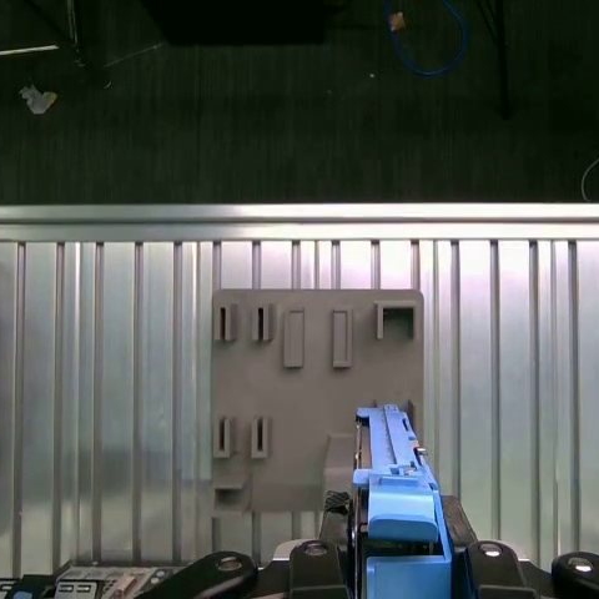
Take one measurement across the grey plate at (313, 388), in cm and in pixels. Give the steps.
True span ≈ 21.6 cm
Opposite edges: (317, 290), (317, 511)
Apparent span = 511 − 290 = 221 px
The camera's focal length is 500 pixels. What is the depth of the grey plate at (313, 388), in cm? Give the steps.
Distance = focal length × true span / apparent span = 500 × 21.6 / 221 = 48.9 cm
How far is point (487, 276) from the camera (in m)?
0.496
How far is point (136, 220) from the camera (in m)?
0.493
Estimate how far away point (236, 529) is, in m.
0.487
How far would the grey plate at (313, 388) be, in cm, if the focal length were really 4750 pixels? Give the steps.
Distance = focal length × true span / apparent span = 4750 × 21.6 / 221 = 464.3 cm
